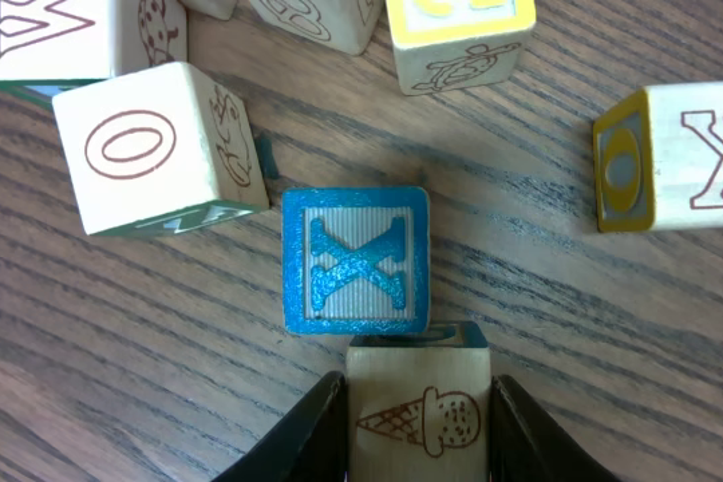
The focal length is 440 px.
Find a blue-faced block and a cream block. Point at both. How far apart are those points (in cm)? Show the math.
Blue-faced block: pixel (355, 234), depth ≈ 8.7 cm
Cream block: pixel (155, 134), depth ≈ 8.8 cm
Offset in the image plane ≈ 4.6 cm
Depth offset = 8.8 - 8.7 = 0.1 cm
Distance = sqrt(offset in the image plane^2 + depth offset^2) = sqrt(4.6^2 + 0.1^2) = 4.6 cm
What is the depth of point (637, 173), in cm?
9.2
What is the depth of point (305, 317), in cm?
8.7
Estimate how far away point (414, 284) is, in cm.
8.6
